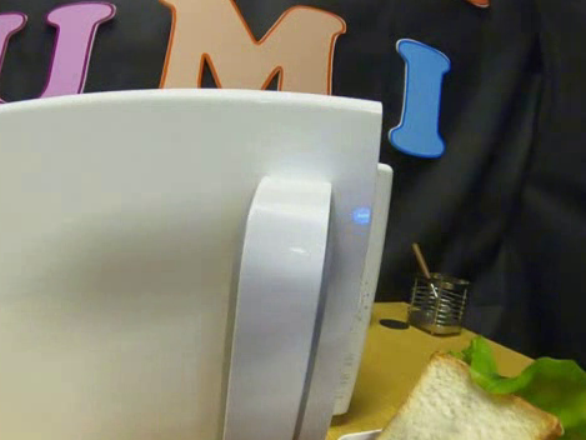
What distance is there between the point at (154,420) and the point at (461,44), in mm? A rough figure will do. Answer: Roughly 999 millimeters.
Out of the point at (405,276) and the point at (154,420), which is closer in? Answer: Should be the point at (154,420).
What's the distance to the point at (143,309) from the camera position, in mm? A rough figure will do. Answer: Approximately 121 millimeters.
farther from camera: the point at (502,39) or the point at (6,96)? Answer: The point at (502,39) lies farther out.
